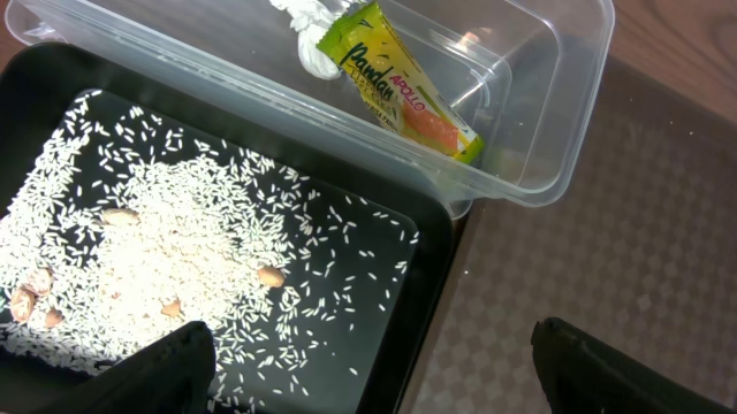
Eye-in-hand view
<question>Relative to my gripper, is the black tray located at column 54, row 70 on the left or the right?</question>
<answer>left</answer>
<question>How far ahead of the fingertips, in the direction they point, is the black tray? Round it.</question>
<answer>~16 cm</answer>
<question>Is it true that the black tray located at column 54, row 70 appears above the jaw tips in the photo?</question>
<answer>yes</answer>
